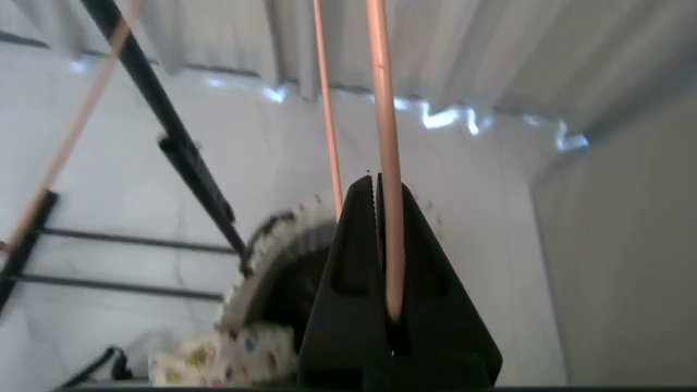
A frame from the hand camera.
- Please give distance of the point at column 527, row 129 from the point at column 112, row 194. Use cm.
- Approximately 152.8 cm.
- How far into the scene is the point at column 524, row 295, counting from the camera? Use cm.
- Approximately 112.2 cm.
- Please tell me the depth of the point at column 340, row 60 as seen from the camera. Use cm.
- Approximately 124.1 cm.
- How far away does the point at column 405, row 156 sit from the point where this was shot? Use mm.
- Approximately 1297 mm.
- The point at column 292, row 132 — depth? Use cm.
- Approximately 130.6 cm.
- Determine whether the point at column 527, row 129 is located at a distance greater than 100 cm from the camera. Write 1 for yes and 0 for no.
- 1
